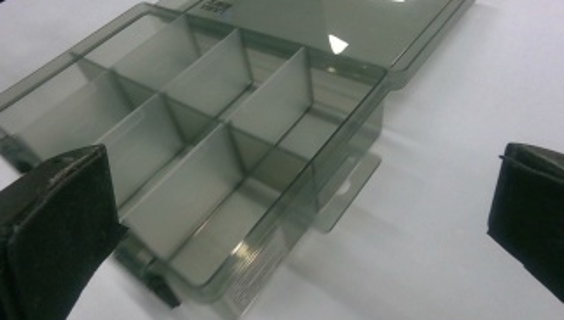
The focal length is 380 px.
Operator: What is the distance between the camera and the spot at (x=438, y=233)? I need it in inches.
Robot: 6.6 in
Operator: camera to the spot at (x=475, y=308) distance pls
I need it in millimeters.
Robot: 144 mm
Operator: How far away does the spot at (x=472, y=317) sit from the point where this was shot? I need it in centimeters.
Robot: 14.2 cm
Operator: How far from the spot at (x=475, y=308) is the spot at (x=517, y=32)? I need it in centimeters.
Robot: 18.1 cm
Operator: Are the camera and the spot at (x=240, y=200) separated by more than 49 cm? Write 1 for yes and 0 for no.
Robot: 0
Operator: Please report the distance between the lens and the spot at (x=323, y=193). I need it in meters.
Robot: 0.156 m
